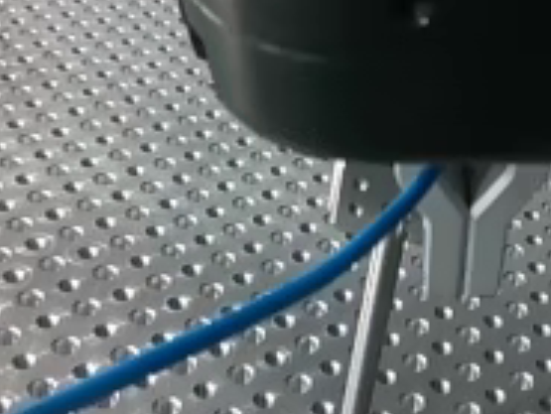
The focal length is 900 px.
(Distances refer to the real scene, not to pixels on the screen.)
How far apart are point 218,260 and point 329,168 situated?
0.087m

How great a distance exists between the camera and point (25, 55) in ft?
1.610

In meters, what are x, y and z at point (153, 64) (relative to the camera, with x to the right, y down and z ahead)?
(-0.064, -0.076, 0.498)

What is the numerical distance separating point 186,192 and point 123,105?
79 mm

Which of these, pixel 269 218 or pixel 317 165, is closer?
pixel 269 218

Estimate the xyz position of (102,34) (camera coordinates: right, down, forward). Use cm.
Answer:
(-9.4, -9.5, 51.9)

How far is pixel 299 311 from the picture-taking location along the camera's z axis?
1.130ft

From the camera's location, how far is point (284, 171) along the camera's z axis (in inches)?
16.69

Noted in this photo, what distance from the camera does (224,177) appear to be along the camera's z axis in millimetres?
415

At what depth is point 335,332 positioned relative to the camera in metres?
0.341

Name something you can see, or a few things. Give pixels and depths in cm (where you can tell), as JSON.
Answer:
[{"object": "blue cable", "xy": [126, 370]}, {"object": "thin post", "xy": [364, 364], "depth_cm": 24.5}]

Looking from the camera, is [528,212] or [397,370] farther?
[528,212]

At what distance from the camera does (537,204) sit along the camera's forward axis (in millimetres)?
420

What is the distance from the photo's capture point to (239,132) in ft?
1.466

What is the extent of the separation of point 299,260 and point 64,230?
0.307ft

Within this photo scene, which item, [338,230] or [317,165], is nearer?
[338,230]

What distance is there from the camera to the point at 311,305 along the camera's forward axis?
350 mm

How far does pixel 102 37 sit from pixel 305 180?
16.7cm
